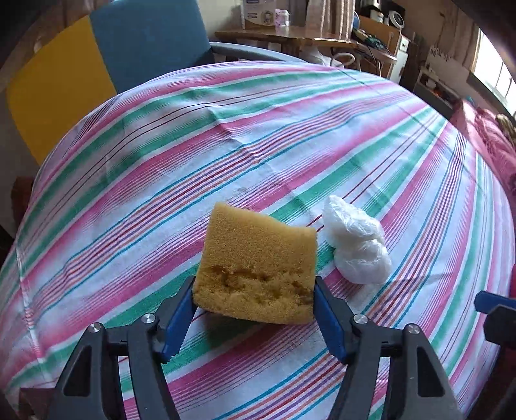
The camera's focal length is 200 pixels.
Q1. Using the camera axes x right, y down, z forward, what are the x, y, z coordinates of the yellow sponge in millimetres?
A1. (3, 18, 107)

